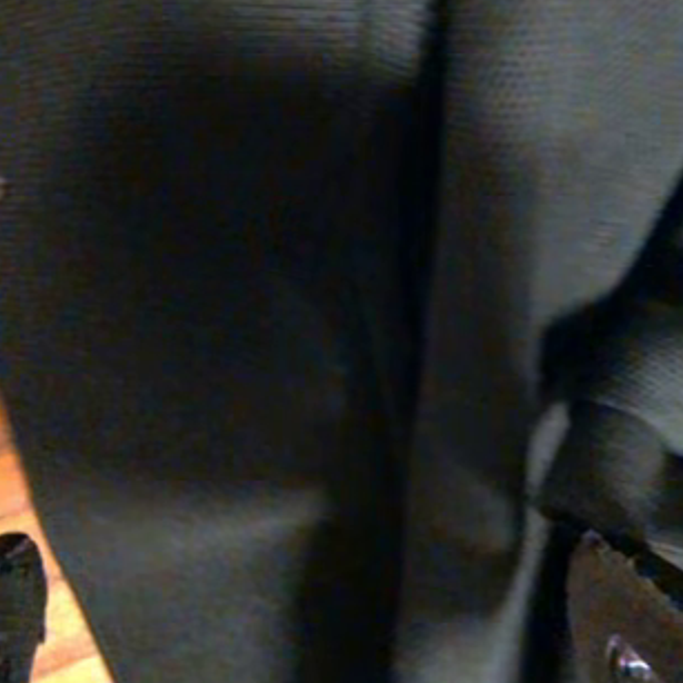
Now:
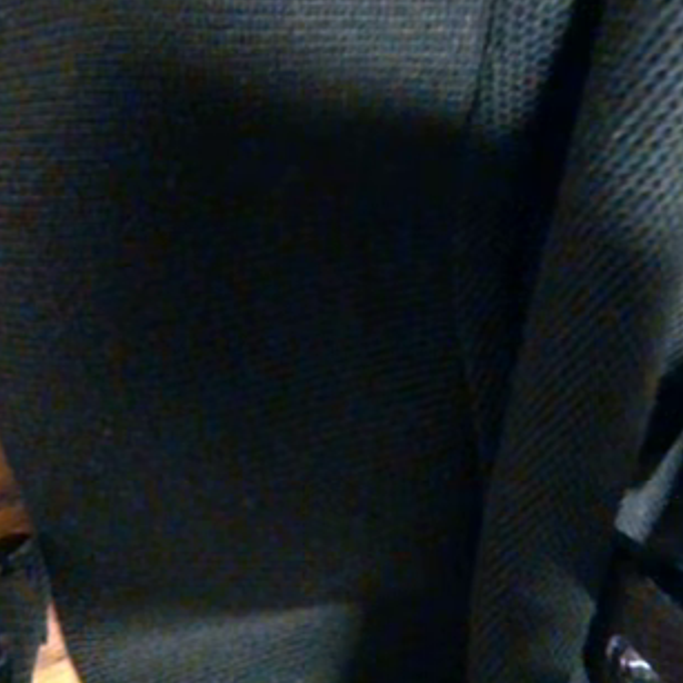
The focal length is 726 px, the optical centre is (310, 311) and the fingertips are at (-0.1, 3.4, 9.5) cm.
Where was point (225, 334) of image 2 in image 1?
[187, 306]
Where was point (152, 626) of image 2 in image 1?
[133, 544]
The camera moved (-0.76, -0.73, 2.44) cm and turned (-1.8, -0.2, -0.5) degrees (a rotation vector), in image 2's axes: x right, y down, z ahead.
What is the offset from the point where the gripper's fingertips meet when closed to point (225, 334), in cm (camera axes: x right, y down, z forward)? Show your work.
Same point in image 1: (187, 306)
Lens distortion: small
Corrected for the turn = (187, 306) rotated by (1.8, 0.2, 0.5) degrees = (190, 282)
Disparity in y = 282 - 334 = -52 px
Pixels from centre = 282 - 311 = -29 px
Depth = (focal length * move down - pixels from centre * move ahead) / disparity = (726 * (-0.73) - (-29) * 2.44) / (-52) = (-529.98 - (-70.76)) / (-52) = -459.22 / (-52) = 8.8 cm
Right of the camera = (x - centre x) * depth / focal length = (225 - 310) * 8.8 / 726 = -1.0 cm
Down from the camera = (y - centre y) * depth / focal length = (334 - 311) * 8.8 / 726 = 0.3 cm
From the fingertips = (right, down, depth) - fingertips = (-1.0, 0.3, 8.8) - (-0.1, 3.4, 9.5) = (-0.9, -3.1, -0.7) cm
Between the fingers? no
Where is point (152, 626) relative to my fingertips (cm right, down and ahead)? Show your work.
Same point in image 1: (133, 544)
Lens distortion: small
Corrected for the turn = (133, 544) rotated by (1.8, 0.2, 0.5) degrees = (135, 517)
Disparity in y = 517 - 626 = -109 px
Pixels from centre = 517 - 311 = 206 px
Depth = (focal length * move down - pixels from centre * move ahead) / disparity = (726 * (-0.73) - 206 * 2.44) / (-109) = (-529.98 - 502.64) / (-109) = -1032.62 / (-109) = 9.5 cm
Right of the camera = (x - centre x) * depth / focal length = (152 - 310) * 9.5 / 726 = -2.1 cm
Down from the camera = (y - centre y) * depth / focal length = (626 - 311) * 9.5 / 726 = 4.1 cm
From the fingertips = (right, down, depth) - fingertips = (-2.1, 4.1, 9.5) - (-0.1, 3.4, 9.5) = (-2.0, 0.7, 0.0) cm
Between the fingers? yes
